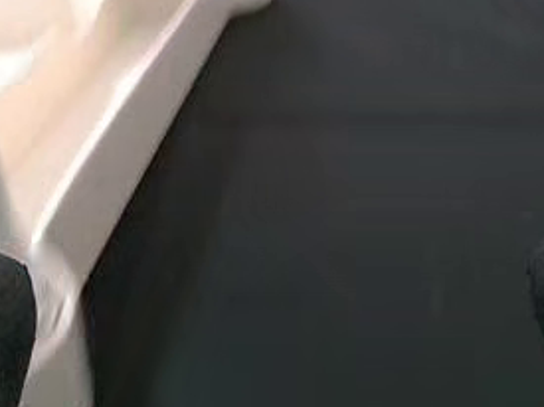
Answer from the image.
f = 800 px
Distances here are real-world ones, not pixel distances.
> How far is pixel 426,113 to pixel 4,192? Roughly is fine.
24 centimetres.
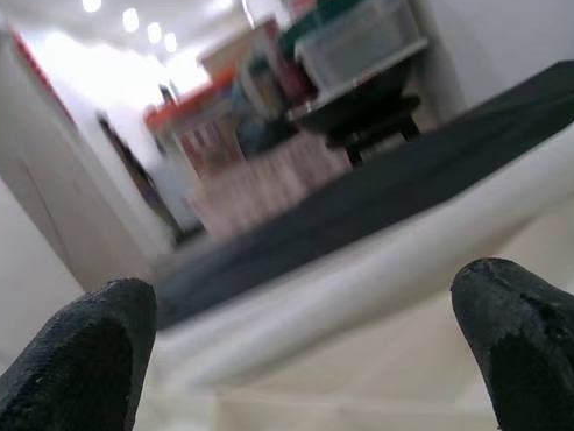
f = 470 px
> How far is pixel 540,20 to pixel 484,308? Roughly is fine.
94 centimetres.
